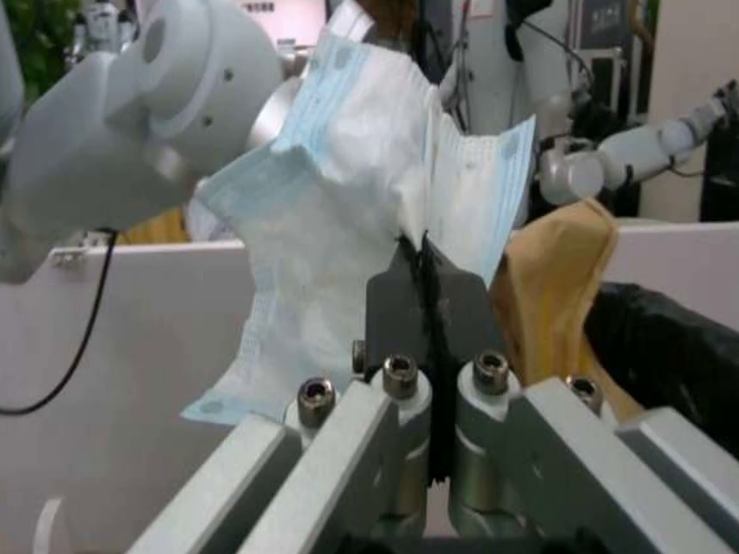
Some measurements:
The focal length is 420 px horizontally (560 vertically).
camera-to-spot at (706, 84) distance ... 1322 mm
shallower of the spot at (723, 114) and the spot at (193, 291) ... the spot at (193, 291)
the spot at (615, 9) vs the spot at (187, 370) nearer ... the spot at (187, 370)
